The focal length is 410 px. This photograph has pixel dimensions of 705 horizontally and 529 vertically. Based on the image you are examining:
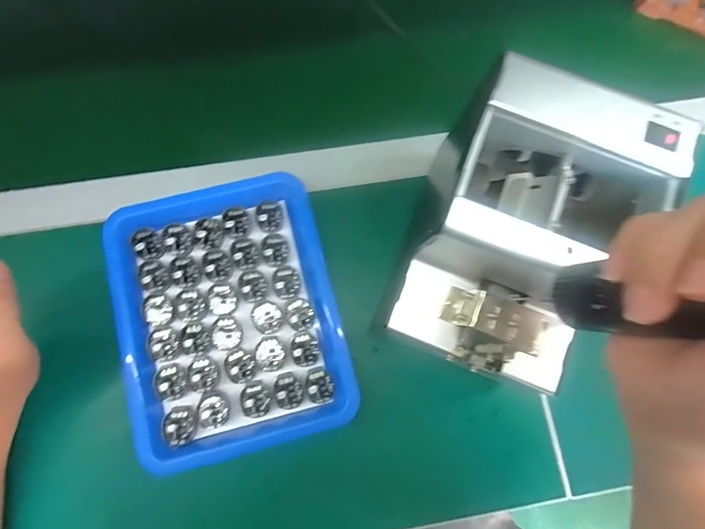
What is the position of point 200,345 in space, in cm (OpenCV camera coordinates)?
(-12.7, 6.7, 32.8)

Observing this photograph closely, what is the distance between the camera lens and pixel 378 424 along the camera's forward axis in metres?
0.357

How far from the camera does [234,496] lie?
336 millimetres

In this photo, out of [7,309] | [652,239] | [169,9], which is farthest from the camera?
[169,9]

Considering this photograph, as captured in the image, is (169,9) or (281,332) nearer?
(281,332)

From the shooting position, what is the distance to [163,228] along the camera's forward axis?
34.3cm

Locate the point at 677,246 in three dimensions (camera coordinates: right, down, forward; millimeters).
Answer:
(112, -6, 148)

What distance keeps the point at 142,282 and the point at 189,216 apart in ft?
0.224

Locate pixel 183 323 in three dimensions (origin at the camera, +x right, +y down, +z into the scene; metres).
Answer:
(-0.141, 0.050, 0.330)

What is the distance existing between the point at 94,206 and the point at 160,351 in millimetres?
170

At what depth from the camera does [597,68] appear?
1.844 feet

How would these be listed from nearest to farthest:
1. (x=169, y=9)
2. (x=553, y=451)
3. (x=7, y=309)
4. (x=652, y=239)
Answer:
(x=652, y=239), (x=7, y=309), (x=553, y=451), (x=169, y=9)

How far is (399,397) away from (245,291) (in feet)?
0.539

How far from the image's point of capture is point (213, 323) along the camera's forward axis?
333mm

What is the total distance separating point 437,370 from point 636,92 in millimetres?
464

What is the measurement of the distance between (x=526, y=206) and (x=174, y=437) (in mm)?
309

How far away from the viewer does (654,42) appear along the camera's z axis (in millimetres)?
508

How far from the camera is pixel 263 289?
0.342 m

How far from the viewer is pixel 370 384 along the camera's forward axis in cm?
36.5

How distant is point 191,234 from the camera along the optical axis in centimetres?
34.4

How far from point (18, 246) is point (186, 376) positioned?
19.3 cm

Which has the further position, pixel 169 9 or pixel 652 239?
pixel 169 9

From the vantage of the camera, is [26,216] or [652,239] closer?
[652,239]
